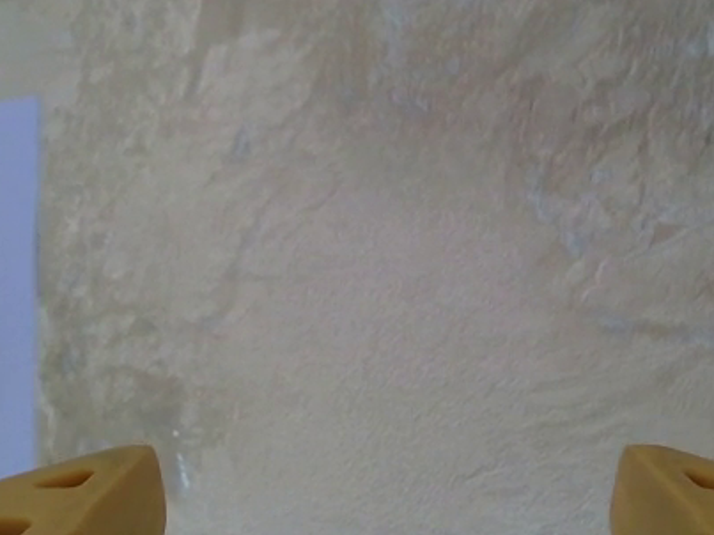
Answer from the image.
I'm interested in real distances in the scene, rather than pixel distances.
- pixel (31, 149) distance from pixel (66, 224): 0.035 metres
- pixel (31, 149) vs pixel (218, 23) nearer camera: pixel (218, 23)
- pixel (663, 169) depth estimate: 0.128 metres
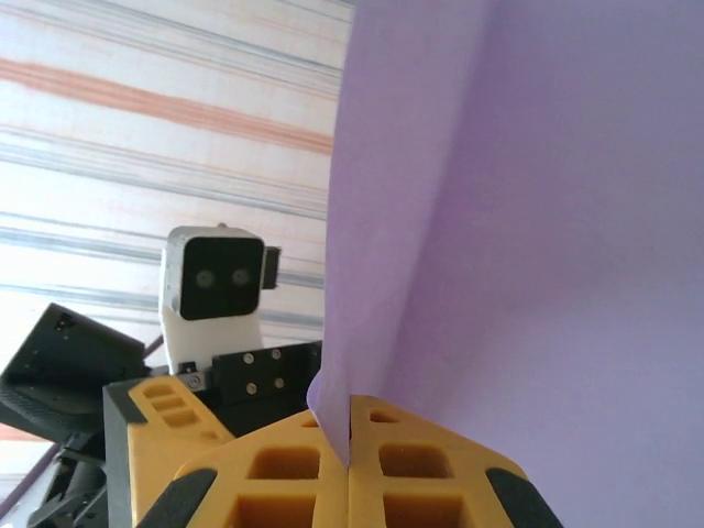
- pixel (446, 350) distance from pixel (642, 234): 0.077 metres
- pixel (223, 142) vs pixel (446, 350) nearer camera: pixel (446, 350)
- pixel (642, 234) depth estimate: 0.144 metres
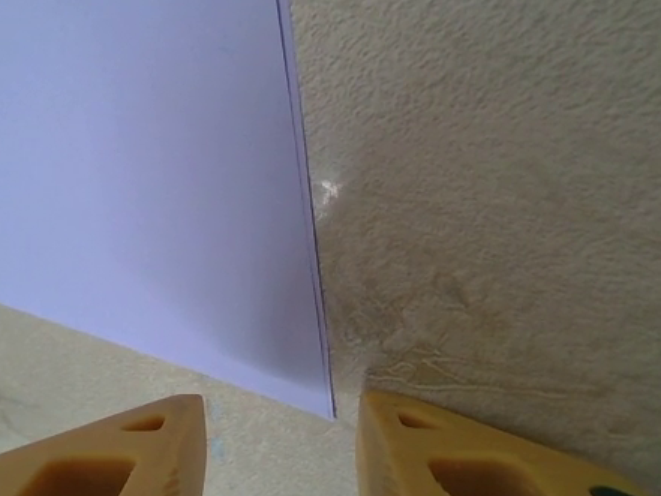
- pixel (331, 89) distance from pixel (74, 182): 0.062 metres
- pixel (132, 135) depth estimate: 0.093 metres
